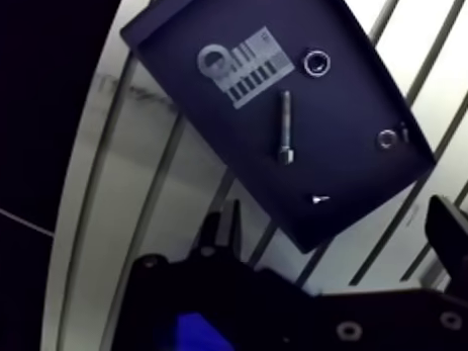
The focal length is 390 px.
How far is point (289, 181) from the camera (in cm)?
29.5
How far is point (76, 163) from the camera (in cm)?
28.1
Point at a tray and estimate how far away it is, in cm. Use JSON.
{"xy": [357, 97], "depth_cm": 27.5}
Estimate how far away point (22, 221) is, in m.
1.380
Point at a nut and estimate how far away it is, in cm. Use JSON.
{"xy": [314, 63], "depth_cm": 25.7}
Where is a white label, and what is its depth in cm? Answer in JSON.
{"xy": [244, 65], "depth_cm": 25.9}
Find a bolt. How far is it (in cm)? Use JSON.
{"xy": [286, 125], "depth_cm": 26.8}
